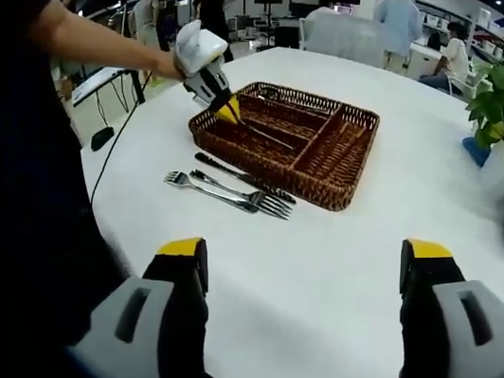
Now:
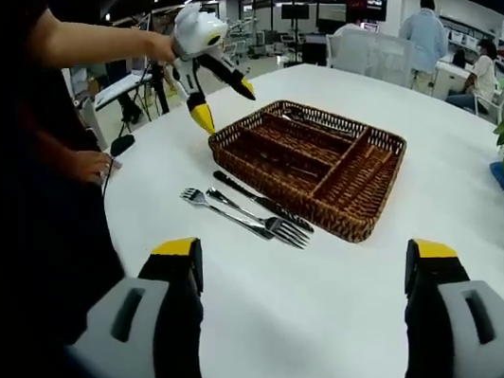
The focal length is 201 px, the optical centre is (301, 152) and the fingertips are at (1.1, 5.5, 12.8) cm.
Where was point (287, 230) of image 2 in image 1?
[271, 202]
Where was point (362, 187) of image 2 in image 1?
[338, 159]
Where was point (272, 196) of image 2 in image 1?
[253, 172]
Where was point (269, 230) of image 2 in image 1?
[253, 204]
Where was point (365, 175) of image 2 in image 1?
[341, 149]
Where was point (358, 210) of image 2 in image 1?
[336, 181]
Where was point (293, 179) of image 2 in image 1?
[272, 155]
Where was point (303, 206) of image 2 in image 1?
[284, 178]
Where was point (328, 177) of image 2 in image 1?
[306, 151]
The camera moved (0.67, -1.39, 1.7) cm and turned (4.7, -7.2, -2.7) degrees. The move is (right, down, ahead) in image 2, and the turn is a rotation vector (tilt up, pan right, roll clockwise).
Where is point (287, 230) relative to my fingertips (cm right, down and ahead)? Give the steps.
Match in image 1: (271, 202)
Lens distortion: too large to triangulate
Depth ~ 27.7 cm
Right of the camera ~ -2.0 cm
Down from the camera ~ 11.3 cm
Offset = (right, down, depth) - fingertips = (-2.0, 11.3, 27.7) - (1.1, 5.5, 12.8) = (-3.1, 5.8, 14.9) cm
Between the fingers? no
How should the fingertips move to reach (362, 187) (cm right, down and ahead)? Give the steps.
Match in image 1: (338, 159)
Lens distortion: small
With the camera's turn undone = (338, 159) rotated by (-4.7, 7.2, 2.7) degrees = (364, 179)
Parallax in y = 179 - 187 = -8 px, too small to triangulate
Depth ~ 34.5 cm
Right of the camera ~ 10.9 cm
Down from the camera ~ 6.2 cm
Offset = (right, down, depth) - fingertips = (10.9, 6.2, 34.5) - (1.1, 5.5, 12.8) = (9.8, 0.7, 21.7) cm
Between the fingers? no
